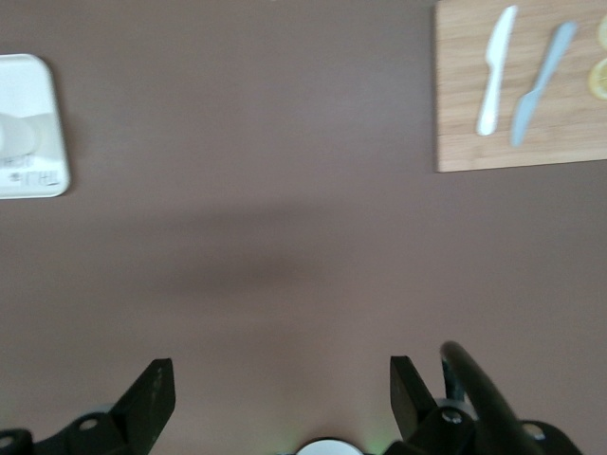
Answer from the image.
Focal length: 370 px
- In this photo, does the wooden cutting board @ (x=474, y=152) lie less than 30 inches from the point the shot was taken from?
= yes
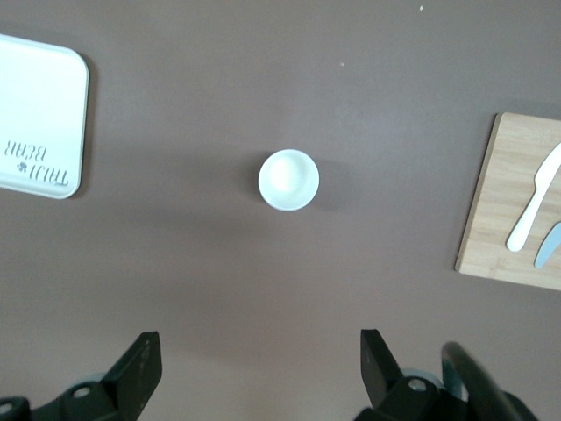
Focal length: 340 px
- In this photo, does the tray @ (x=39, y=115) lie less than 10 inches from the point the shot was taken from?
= no
